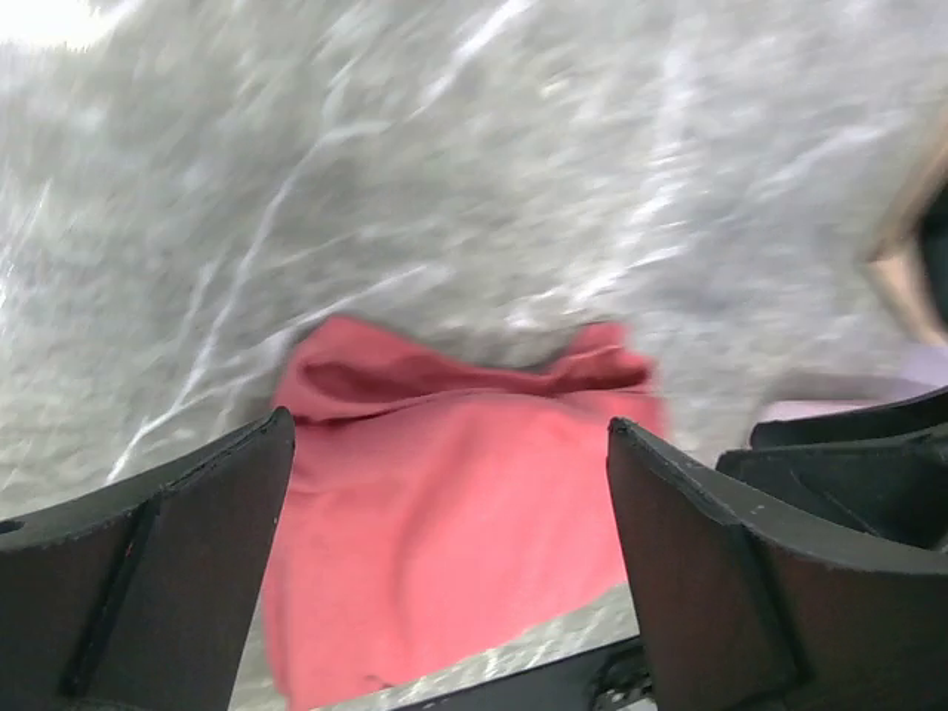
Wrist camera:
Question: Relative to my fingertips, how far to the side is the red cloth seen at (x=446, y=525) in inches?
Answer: Left: 0.3 inches.

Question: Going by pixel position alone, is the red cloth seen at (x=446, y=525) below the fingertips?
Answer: Yes.

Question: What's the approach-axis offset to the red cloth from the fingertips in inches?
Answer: 1.8 inches.

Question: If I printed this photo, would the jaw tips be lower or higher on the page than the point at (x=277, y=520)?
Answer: Higher.

